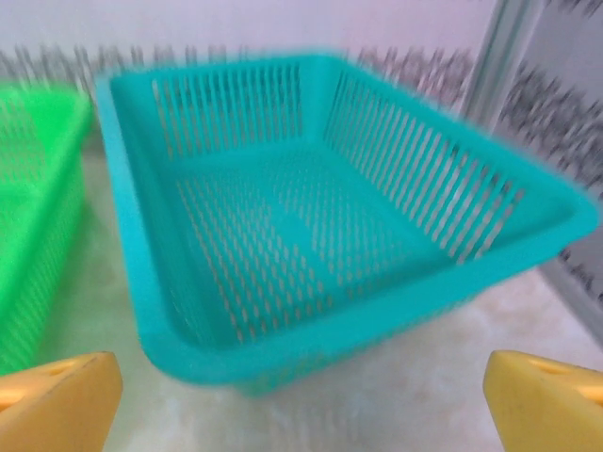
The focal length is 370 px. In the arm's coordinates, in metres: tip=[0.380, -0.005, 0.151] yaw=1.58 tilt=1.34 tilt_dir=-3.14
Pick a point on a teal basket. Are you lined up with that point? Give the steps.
Teal basket: at (311, 236)
Going straight down, the gripper lands: below the picture
Gap right in the picture ~ 0.012 m
Gap up in the picture ~ 0.207 m
Picture right, in the arm's axes = (cos(yaw), sin(yaw)) = (cos(1.58), sin(1.58)) = (-0.009, 1.000)
Picture up, in the arm's axes = (-sin(yaw), cos(yaw)) = (-1.000, -0.009)
Move = gap right * picture right + gap up * picture up = 0.012 * (-0.009, 1.000) + 0.207 * (-1.000, -0.009) = (-0.207, 0.010) m
Goal = tip + move = (0.380, -0.005) + (-0.207, 0.010) = (0.173, 0.005) m
Distance to move = sqrt((-0.207)**2 + 0.010**2) = 0.207 m
Lined up (within 0.02 m)? 0.207 >= 0.02, so no
